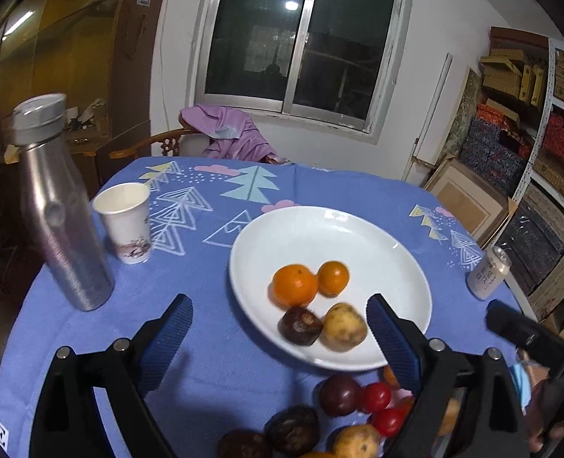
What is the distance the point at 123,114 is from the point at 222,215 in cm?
94.8

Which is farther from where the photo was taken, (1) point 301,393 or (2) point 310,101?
(2) point 310,101

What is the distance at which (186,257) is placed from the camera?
0.278 meters

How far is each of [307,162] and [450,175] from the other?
0.953 metres

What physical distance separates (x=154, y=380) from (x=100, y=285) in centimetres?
18.8

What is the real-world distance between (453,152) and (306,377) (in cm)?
177.2

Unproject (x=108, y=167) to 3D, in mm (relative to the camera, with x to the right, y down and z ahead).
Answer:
(-729, -265, 756)

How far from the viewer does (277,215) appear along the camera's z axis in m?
0.332

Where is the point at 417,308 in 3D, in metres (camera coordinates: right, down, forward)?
(0.168, 0.096, 0.239)

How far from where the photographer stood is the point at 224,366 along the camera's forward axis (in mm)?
181

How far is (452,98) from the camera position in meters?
1.026

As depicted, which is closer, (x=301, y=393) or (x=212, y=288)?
(x=301, y=393)

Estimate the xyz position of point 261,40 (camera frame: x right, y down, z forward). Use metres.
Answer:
(-0.117, -1.098, 1.019)

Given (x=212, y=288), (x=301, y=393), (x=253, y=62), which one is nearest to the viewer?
(x=301, y=393)

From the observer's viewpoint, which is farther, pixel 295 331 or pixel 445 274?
pixel 445 274

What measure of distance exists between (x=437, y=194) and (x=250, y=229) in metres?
1.453

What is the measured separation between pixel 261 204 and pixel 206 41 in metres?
1.257

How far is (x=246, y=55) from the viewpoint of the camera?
1078mm

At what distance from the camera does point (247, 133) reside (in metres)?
0.944

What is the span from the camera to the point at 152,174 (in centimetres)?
41.4

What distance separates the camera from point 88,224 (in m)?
0.162

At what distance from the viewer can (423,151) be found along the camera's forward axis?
1.297 m

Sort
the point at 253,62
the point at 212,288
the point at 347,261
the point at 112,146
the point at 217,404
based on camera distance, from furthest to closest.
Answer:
the point at 253,62 → the point at 112,146 → the point at 347,261 → the point at 212,288 → the point at 217,404
